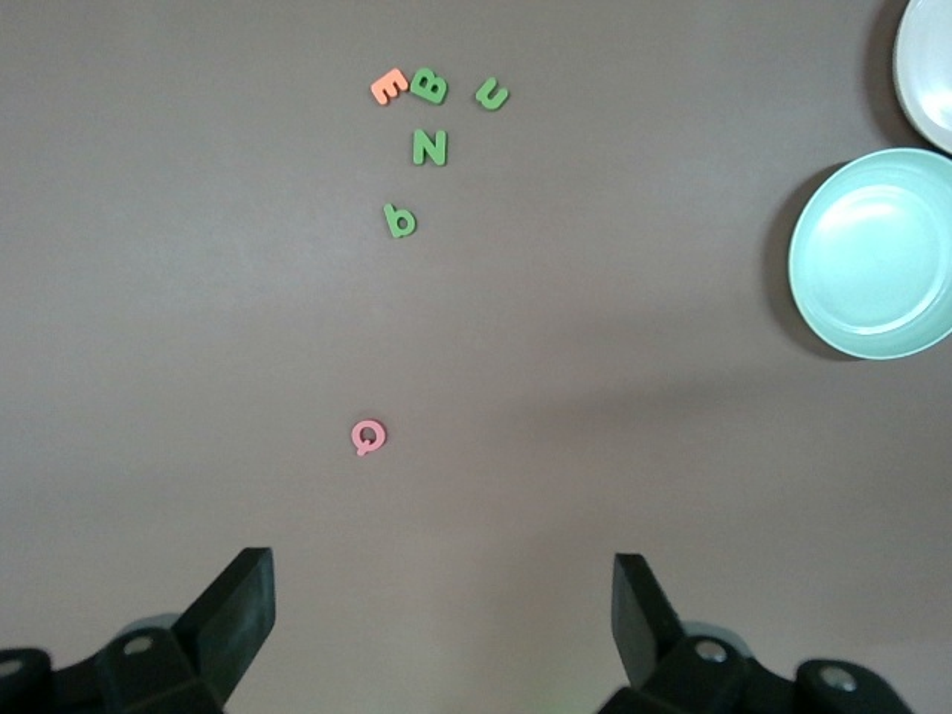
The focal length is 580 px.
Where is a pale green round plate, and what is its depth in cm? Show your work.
Position in the image: (870, 246)
Edges: (870, 155), (870, 357)
Size in pixels = 357 − 155 = 202 px
True size ≈ 19.1 cm
Depth = focal length × true size ÷ size in pixels = 580 × 19.1 ÷ 202 = 54.8 cm
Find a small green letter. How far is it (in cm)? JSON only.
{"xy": [394, 214], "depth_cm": 55.2}
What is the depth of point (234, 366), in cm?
57.5
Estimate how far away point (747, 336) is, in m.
0.580
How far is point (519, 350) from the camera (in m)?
0.578
